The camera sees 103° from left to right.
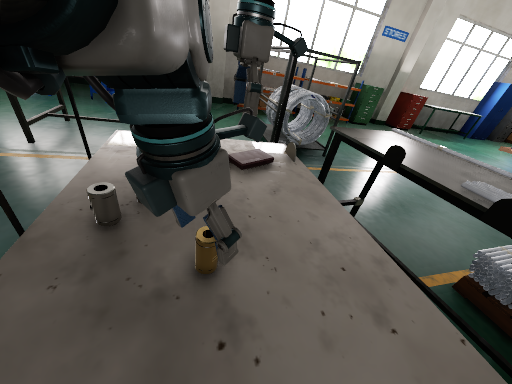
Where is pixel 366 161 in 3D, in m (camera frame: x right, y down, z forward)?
(1.798, -0.496, 3.345)

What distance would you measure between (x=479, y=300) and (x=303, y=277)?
1.729 m

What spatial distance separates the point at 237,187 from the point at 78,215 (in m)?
0.314

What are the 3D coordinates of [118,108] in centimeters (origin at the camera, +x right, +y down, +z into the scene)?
(-9.1, -5.5, 13.7)

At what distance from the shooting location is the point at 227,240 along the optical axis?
0.214 meters

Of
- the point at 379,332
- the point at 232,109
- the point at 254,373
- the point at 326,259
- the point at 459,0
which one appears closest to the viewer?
the point at 254,373

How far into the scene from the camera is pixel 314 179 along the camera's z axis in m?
0.638

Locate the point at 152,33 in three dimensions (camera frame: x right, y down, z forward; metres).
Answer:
(-0.030, -0.047, 0.060)

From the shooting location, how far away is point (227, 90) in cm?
505.5

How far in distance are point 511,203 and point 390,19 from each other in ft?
21.748

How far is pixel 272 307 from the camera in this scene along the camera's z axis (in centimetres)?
28.3

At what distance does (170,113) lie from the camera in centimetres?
13.9

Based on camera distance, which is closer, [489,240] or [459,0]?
[489,240]

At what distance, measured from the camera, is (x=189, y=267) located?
312 millimetres

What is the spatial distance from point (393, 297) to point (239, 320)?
0.252m

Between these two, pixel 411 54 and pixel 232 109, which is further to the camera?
pixel 411 54

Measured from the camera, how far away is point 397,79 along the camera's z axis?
5.805 m

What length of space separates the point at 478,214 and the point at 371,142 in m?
0.574

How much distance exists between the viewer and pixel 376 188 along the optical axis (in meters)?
2.554

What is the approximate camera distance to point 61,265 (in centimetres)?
28.1

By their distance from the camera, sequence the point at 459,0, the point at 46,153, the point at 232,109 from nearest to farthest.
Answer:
the point at 46,153 < the point at 232,109 < the point at 459,0

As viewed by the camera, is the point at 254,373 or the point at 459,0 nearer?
the point at 254,373

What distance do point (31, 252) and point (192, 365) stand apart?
276mm
